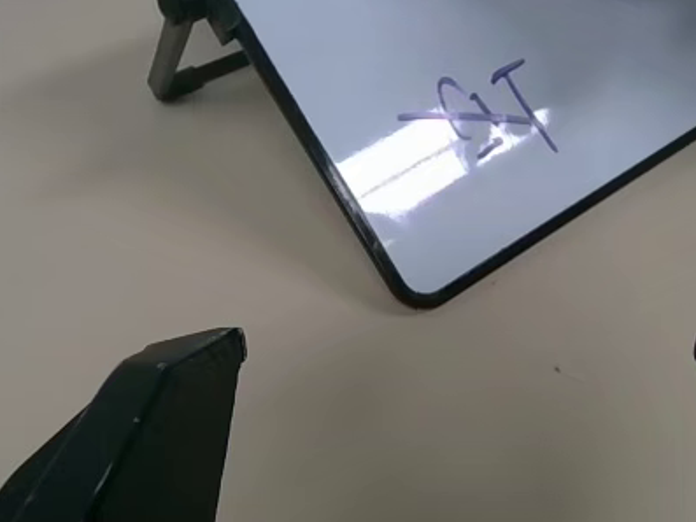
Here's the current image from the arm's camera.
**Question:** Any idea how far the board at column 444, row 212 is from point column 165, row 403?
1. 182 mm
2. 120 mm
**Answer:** 1

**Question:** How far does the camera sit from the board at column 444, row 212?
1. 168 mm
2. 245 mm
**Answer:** 2

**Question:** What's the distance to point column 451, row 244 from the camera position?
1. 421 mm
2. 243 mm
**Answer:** 2

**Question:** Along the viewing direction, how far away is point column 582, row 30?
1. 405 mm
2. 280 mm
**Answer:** 2

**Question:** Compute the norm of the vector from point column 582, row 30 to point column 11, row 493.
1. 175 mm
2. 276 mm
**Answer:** 2

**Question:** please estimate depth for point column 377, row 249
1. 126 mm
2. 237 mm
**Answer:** 2

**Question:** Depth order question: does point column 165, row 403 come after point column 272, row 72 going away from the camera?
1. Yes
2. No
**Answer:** 2

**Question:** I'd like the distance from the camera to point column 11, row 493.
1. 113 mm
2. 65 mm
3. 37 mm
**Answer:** 2

